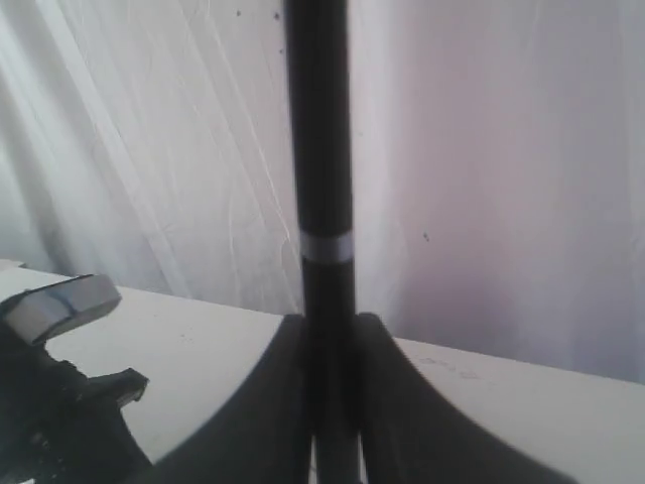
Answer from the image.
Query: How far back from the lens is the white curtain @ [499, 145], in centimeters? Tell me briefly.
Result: 52.6 cm, roughly.
